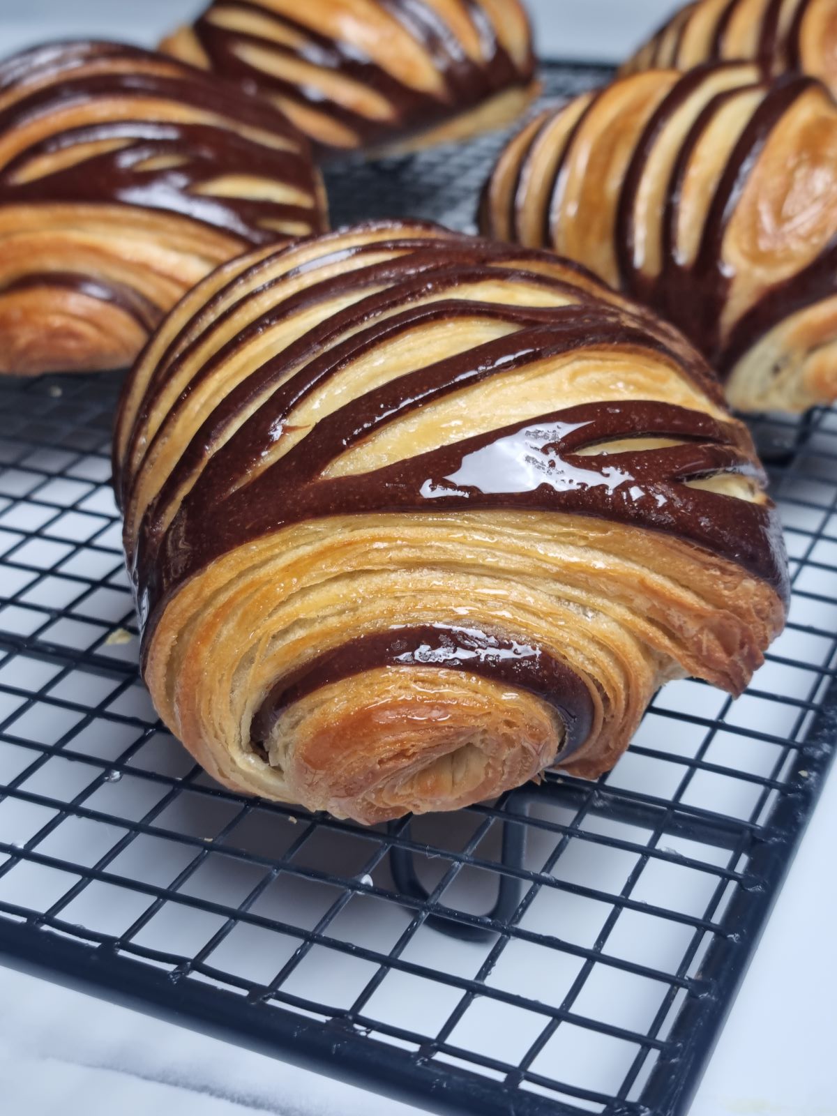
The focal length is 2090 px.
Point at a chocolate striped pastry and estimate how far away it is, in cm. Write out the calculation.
Location: (432, 524)
Endpoints: (120, 501), (778, 540)
Apparent size = sqrt((778 - 120)^2 + (540 - 501)^2) = 659 px
Physical size: about 9.5 cm
Depth = focal length * physical size / apparent size = 2090 * 9.5 / 659 = 30.1 cm
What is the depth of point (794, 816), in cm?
30.6
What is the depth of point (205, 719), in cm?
30.3
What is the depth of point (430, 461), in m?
0.293
